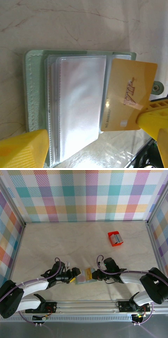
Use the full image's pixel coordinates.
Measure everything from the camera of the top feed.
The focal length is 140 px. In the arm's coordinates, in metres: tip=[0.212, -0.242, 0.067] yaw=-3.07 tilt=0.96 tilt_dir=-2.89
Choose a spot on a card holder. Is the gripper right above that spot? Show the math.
Card holder: at (34, 88)
Spot straight below the gripper: (65, 119)
Gap right in the image ≈ -0.019 m
Gap up in the image ≈ 0.031 m
Image right, in the arm's axes = (cos(yaw), sin(yaw)) = (cos(-3.07), sin(-3.07)) = (-0.997, -0.072)
Image up, in the arm's axes = (-sin(yaw), cos(yaw)) = (0.072, -0.997)
Move = gap right · image right + gap up · image up = -0.019 · (-0.997, -0.072) + 0.031 · (0.072, -0.997) = (0.021, -0.030) m
New position = tip + move = (0.212, -0.242) + (0.021, -0.030) = (0.233, -0.272) m
Distance to move = √(0.021² + (-0.030)²) = 0.037 m
Lined up (within 0.02 m)? 0.037 ≥ 0.02, so no
